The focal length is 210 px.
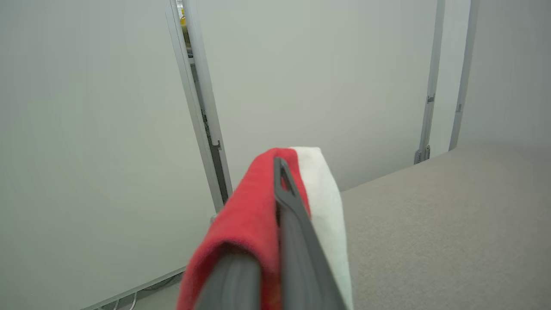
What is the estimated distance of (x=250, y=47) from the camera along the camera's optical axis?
24.64 inches

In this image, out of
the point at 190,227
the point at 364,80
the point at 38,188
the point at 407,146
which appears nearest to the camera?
the point at 38,188

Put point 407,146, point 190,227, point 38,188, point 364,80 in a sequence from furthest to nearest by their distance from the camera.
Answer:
point 407,146 > point 364,80 > point 190,227 > point 38,188

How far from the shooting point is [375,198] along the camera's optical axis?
1.701 ft

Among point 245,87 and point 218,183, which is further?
point 218,183

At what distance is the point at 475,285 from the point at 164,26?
809 millimetres

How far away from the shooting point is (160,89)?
56.9 centimetres

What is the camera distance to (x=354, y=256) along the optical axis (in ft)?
1.195

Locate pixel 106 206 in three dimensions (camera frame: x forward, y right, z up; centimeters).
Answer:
(59.6, -48.1, -15.5)

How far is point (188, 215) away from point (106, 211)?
0.765 feet

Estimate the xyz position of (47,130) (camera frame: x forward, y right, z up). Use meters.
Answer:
(0.486, -0.548, 0.055)

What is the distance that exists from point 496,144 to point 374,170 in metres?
0.467

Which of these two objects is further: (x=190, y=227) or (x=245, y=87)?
(x=190, y=227)

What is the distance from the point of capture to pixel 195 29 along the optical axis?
551 millimetres

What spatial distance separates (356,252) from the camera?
0.374 meters

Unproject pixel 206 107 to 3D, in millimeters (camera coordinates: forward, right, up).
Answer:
(636, -201, 138)

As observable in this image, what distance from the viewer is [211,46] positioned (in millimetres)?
585

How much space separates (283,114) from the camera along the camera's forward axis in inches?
29.34

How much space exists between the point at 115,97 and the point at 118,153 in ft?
0.490

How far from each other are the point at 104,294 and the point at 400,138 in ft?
4.549

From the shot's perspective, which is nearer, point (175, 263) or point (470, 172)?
point (470, 172)

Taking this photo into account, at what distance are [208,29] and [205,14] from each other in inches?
1.38

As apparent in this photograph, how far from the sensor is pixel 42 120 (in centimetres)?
47.5
